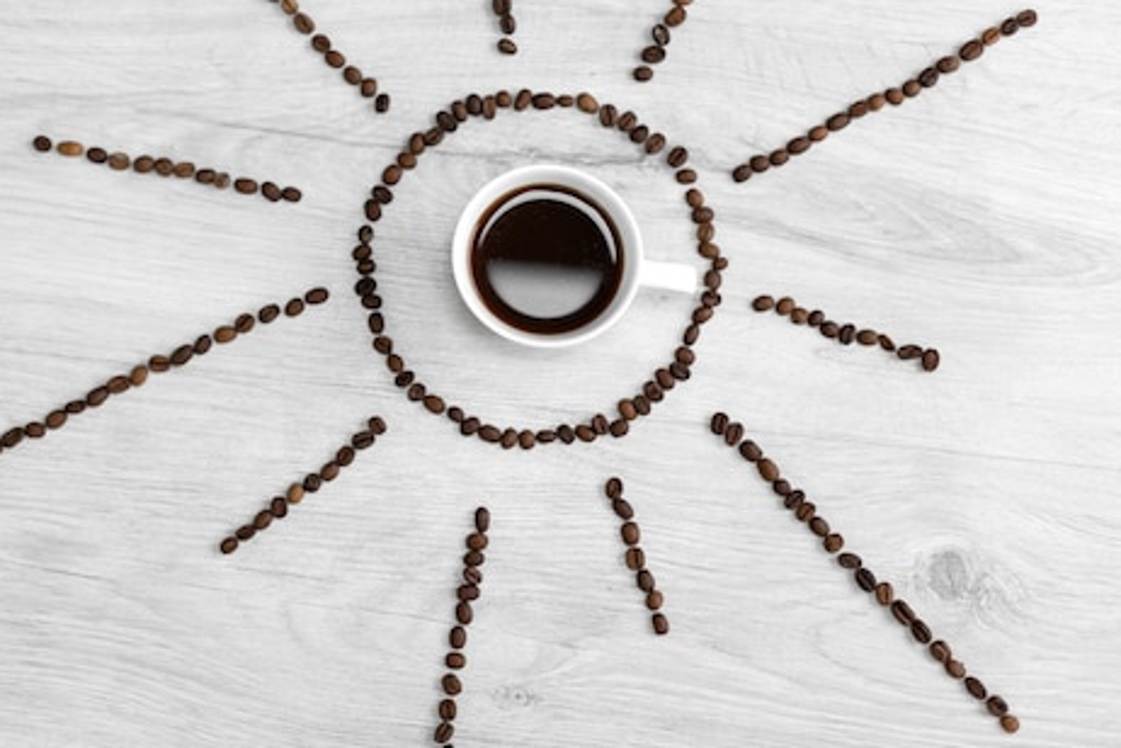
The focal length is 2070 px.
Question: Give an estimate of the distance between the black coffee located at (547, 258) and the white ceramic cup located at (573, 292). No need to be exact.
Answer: Straight line: 2 centimeters.

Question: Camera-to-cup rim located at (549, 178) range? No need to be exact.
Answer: Somewhere near 91 centimeters.

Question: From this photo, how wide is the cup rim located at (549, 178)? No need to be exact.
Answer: Looks like 8 centimeters.

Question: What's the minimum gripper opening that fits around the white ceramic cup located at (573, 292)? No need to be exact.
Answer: Approximately 8 centimeters.

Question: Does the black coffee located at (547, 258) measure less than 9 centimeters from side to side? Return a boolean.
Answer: true

